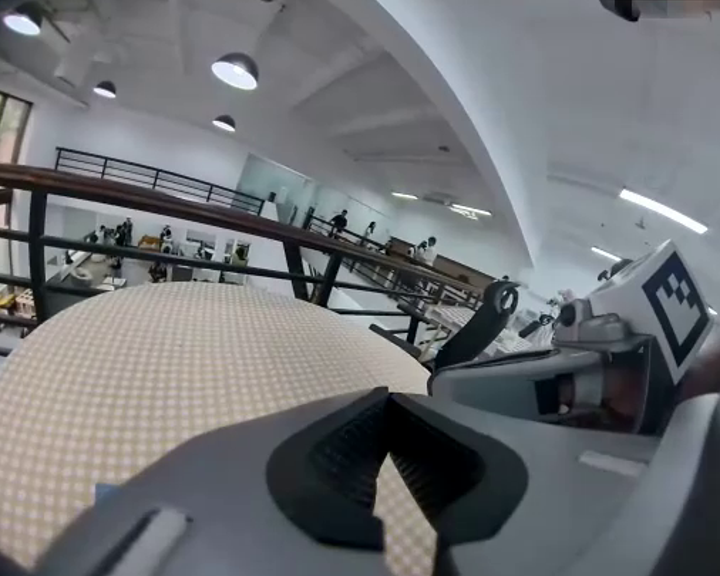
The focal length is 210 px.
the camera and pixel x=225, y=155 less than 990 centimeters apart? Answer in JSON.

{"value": true}

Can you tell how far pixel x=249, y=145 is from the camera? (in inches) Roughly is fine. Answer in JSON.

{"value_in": 225}

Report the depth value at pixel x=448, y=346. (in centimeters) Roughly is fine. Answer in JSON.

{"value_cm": 114}

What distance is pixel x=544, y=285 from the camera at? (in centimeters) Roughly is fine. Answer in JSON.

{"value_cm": 493}

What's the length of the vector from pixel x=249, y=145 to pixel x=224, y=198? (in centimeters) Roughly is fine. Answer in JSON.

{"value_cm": 183}

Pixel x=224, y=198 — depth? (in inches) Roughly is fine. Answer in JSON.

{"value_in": 240}

